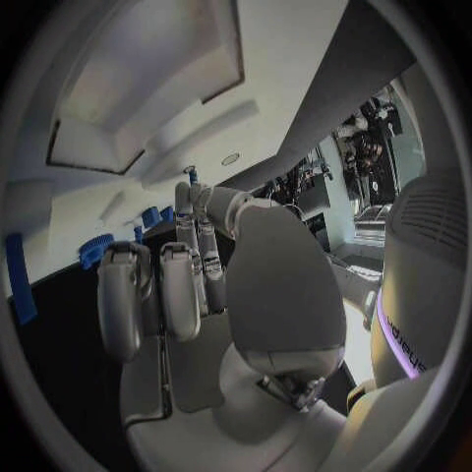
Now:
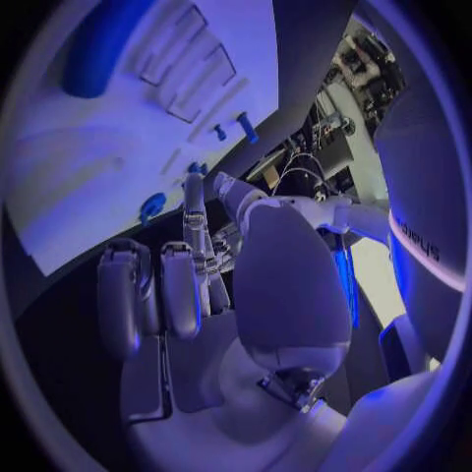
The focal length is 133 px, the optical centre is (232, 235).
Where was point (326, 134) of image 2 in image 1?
[308, 178]
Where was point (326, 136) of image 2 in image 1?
[307, 180]
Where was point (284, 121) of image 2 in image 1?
[276, 166]
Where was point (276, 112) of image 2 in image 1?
[272, 157]
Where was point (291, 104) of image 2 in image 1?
[290, 151]
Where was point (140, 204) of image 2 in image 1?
[79, 245]
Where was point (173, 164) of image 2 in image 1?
[119, 208]
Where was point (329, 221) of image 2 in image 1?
hidden
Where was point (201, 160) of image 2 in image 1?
[164, 202]
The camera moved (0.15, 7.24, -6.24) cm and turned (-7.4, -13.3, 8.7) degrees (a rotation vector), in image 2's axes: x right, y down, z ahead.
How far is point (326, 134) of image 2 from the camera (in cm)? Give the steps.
Same point in image 1: (308, 178)
Lens distortion: too large to triangulate
Estimated depth ~ 114.3 cm
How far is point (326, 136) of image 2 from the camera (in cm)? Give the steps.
Same point in image 1: (307, 180)
Lens distortion: too large to triangulate
Estimated depth ~ 114.7 cm
